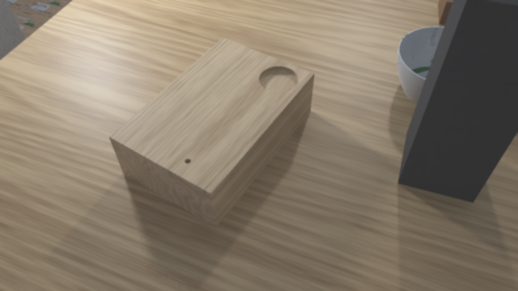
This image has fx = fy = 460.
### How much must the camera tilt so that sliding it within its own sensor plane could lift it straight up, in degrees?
50°

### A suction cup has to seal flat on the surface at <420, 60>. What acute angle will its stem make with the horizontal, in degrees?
25°

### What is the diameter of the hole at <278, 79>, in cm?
4.9 centimeters

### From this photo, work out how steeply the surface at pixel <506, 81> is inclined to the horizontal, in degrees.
90°

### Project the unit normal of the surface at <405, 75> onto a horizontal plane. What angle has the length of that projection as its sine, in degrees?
79°

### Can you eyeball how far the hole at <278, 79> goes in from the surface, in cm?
0.6 centimeters

